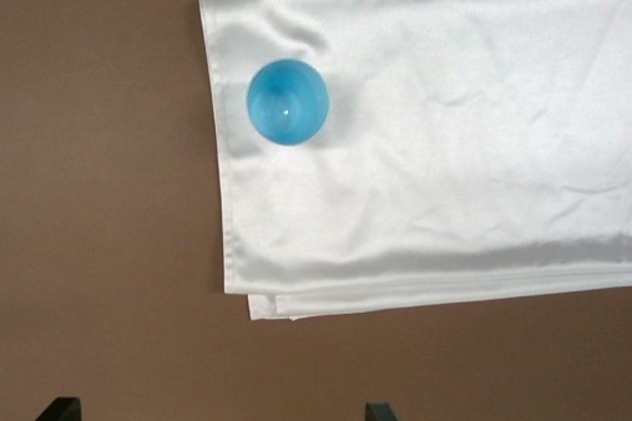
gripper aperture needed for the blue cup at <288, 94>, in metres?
About 0.072 m across.
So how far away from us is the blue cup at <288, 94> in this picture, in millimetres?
Depth: 421 mm.
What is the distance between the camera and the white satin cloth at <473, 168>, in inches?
Maybe 20.3 in.
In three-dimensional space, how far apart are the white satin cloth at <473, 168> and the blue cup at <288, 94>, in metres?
approx 0.231 m
